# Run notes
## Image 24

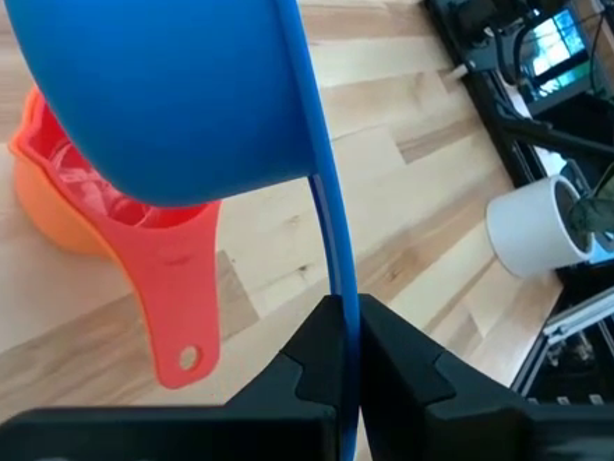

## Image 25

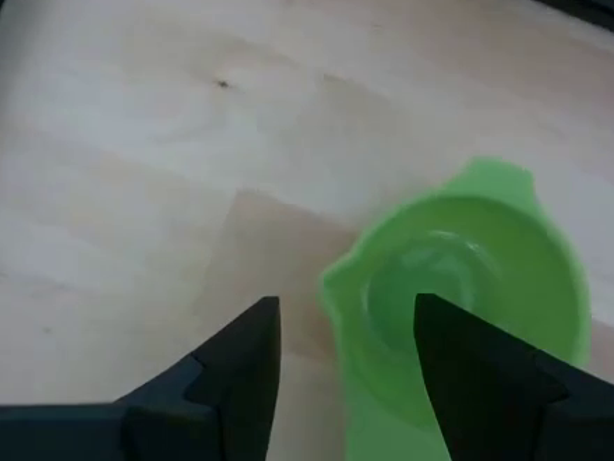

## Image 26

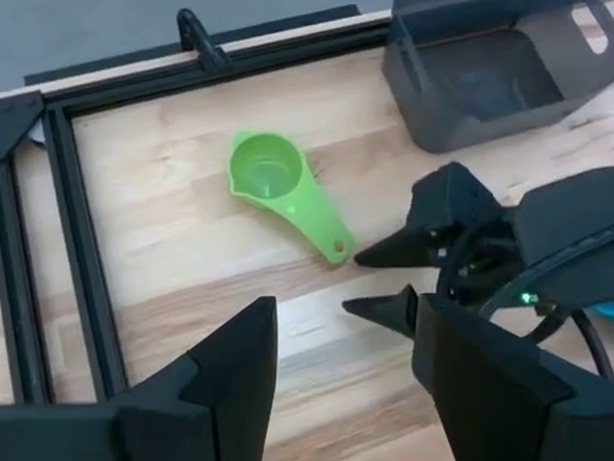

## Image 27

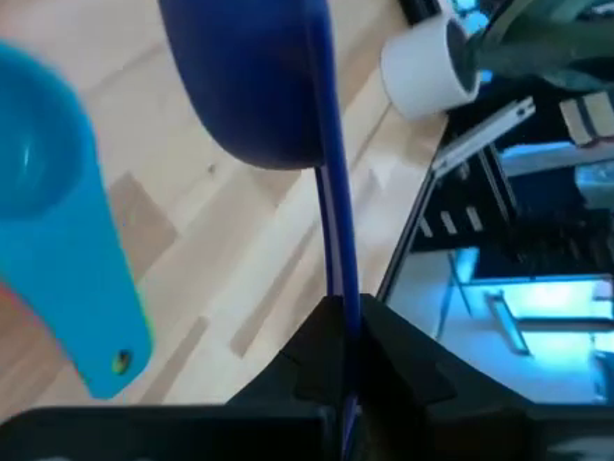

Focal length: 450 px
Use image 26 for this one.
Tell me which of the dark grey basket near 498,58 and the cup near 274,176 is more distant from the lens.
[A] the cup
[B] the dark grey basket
B

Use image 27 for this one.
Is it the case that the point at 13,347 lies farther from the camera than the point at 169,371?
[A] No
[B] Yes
A

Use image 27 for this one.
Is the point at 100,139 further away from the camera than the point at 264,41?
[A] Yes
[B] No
A

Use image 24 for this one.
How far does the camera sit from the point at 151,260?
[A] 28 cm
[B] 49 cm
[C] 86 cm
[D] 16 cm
D

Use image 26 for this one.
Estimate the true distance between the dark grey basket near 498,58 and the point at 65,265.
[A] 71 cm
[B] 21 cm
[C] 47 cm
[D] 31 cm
C

